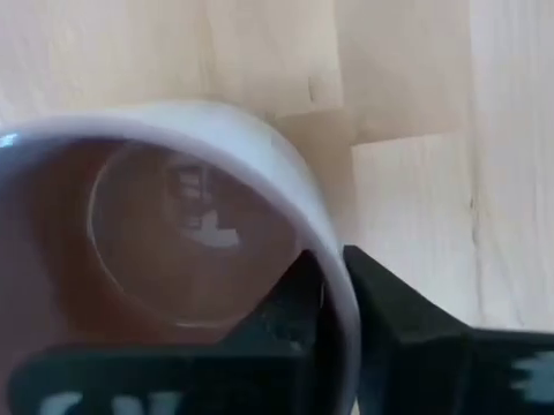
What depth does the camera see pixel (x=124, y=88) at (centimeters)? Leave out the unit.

15.0

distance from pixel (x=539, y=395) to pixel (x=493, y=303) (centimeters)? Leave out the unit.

13.6

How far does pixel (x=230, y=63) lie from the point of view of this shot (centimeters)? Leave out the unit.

14.3

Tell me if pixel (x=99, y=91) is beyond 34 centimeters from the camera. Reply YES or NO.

NO

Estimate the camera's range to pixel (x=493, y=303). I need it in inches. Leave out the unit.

6.0

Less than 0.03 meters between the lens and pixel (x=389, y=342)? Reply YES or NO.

NO

